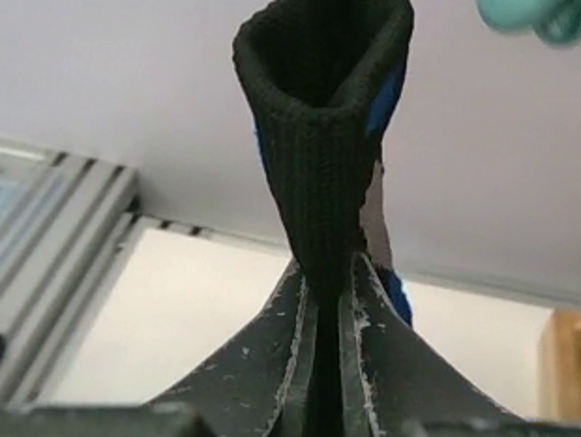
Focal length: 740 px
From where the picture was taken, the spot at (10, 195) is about 69.1 cm away.
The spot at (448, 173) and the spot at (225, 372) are 56.5 cm apart.
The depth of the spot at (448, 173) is 63.2 cm.
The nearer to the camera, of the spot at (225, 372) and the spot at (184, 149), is the spot at (225, 372).
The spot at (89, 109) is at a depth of 68.8 cm.
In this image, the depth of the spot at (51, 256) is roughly 64.3 cm.
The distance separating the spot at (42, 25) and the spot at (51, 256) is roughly 19.7 cm.
